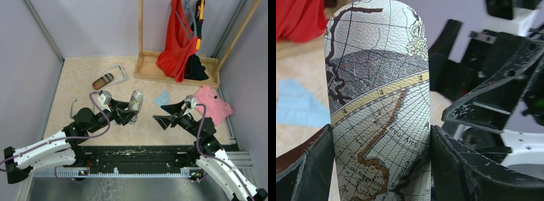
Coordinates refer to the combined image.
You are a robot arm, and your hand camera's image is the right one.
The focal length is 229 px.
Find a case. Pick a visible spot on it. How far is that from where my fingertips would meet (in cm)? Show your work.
Where the fingertips would meet: pixel (383, 131), depth ≈ 14.9 cm
Case: pixel (379, 113), depth ≈ 12.2 cm
Forward = object depth − fingertip depth = 12.2 − 14.9 = -2.7 cm
Right of the fingertips ≈ -0.2 cm
Down from the fingertips ≈ -1.3 cm
Distance = √(forward² + right² + down²) = √((-2.7)² + (-0.2)² + (-1.3)²) = 3.0 cm
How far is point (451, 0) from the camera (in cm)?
66.1
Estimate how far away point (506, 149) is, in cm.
42.1
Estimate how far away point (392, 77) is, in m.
0.119
